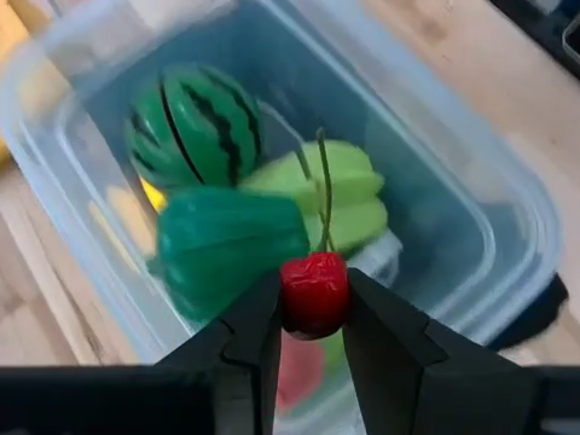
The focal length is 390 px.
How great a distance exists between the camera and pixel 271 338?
0.08 metres

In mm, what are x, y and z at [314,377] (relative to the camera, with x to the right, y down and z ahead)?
(8, 50, 121)

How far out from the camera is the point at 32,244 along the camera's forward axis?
21.1 centimetres

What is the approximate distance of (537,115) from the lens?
0.743ft

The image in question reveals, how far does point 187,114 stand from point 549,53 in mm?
222

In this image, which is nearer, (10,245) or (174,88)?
(174,88)

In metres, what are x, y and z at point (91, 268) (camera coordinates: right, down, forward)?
(-0.062, 0.016, 0.120)

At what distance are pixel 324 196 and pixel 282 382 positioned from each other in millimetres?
76

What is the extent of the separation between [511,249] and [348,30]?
0.300 feet

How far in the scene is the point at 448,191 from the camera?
14.6cm

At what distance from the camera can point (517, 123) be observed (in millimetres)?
225

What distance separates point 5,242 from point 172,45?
0.474 feet

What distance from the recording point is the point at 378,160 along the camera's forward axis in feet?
0.57

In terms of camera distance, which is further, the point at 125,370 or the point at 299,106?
the point at 299,106

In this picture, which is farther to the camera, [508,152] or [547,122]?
[547,122]

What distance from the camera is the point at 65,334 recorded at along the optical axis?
0.20 meters

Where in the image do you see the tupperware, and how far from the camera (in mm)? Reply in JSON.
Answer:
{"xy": [473, 218], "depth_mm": 140}

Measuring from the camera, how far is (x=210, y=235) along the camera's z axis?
127mm
